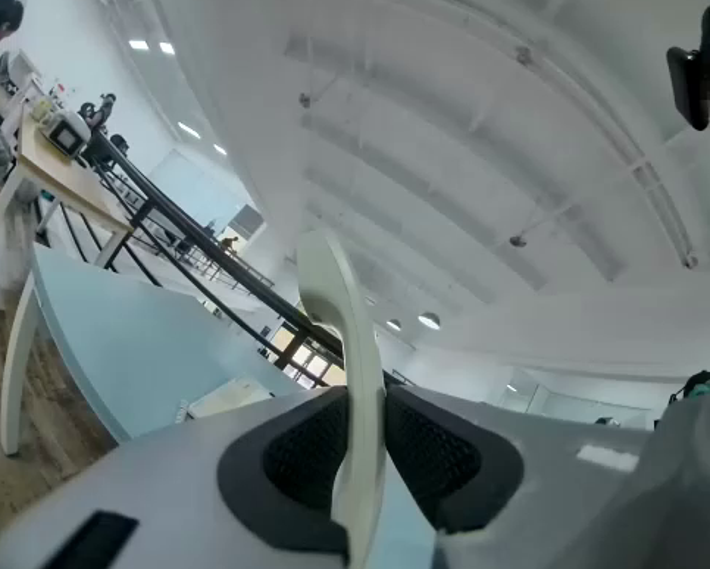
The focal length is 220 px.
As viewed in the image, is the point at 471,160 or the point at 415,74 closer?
the point at 415,74

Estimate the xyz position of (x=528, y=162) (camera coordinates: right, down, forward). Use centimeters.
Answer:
(198.5, -139.3, 190.2)

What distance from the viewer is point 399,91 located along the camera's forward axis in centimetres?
222.0

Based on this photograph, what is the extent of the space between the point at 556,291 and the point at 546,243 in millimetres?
1149

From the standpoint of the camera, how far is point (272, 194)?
5051 mm

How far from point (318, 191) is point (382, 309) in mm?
4546

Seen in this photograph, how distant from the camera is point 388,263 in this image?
19.505ft

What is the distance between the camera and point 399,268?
5.802m

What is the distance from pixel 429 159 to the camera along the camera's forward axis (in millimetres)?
2996

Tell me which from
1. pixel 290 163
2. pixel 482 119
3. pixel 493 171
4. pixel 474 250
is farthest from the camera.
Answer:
pixel 290 163

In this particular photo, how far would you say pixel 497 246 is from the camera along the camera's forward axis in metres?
3.332

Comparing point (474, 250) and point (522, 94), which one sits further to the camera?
point (474, 250)

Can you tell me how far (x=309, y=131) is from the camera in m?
3.968

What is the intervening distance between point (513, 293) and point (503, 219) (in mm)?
1796

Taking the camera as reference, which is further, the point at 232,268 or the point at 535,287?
the point at 535,287

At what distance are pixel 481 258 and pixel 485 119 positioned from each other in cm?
258.1

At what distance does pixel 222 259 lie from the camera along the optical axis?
1149 mm

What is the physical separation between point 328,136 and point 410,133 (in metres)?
1.813

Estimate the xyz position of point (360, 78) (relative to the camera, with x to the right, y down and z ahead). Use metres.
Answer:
(0.038, -2.724, 2.257)

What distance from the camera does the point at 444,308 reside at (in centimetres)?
590.9

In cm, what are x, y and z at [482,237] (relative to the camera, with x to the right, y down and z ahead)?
(219.5, -79.8, 339.9)

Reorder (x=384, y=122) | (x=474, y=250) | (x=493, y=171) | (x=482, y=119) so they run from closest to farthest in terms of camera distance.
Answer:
1. (x=482, y=119)
2. (x=493, y=171)
3. (x=384, y=122)
4. (x=474, y=250)

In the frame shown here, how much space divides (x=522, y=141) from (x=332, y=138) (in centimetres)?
327.9
